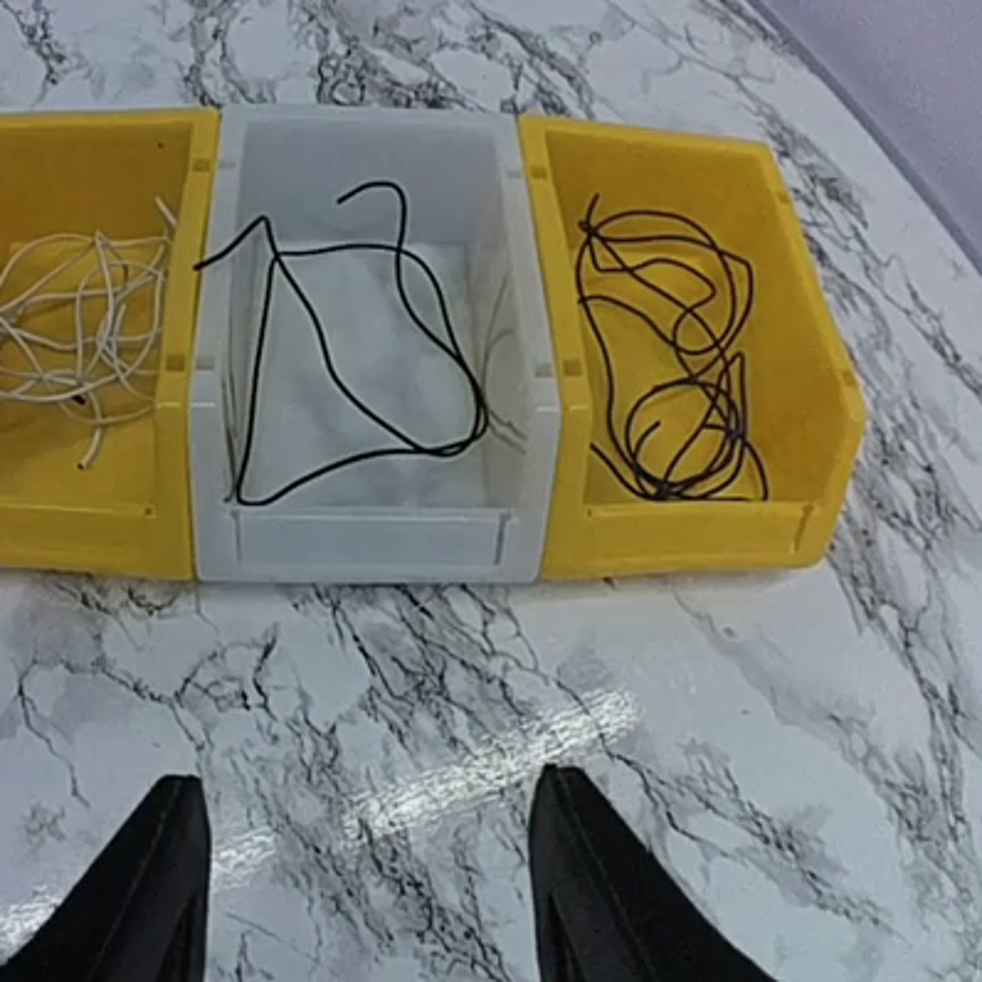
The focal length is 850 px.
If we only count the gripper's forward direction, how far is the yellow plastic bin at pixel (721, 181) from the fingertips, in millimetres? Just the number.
286
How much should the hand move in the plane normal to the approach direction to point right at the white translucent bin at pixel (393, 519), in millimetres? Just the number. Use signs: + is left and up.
[-10, -77]
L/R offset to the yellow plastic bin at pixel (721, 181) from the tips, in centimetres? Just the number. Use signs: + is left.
-15.7
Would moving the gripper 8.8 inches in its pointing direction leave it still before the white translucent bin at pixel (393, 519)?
No
